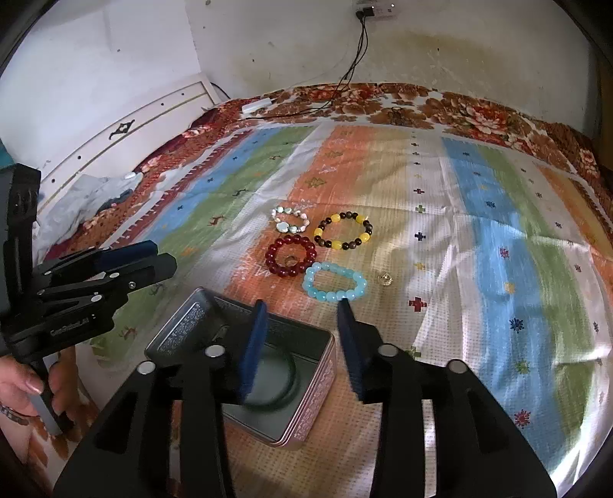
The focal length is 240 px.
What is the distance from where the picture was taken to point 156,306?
10.78 inches

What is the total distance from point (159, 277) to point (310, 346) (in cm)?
13.0

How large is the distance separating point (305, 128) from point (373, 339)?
724 millimetres

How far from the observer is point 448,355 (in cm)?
17.9

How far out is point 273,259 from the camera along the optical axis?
31.5 centimetres

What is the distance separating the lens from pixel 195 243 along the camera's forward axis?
36.0 cm

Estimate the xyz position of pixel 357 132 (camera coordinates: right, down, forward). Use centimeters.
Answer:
(14.7, -33.4, 59.6)

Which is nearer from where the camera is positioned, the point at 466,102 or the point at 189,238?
the point at 189,238

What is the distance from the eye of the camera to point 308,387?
0.431ft

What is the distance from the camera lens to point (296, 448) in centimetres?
13.6

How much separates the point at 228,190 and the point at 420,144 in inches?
19.21

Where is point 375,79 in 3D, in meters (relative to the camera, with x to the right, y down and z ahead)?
(0.304, -0.750, 0.796)

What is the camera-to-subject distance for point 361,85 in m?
0.82

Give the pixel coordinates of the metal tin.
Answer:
[307, 387]

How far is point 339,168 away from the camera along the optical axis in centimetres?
46.6

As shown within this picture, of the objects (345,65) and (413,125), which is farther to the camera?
(345,65)

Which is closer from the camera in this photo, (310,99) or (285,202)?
(285,202)

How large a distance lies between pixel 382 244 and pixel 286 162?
330mm
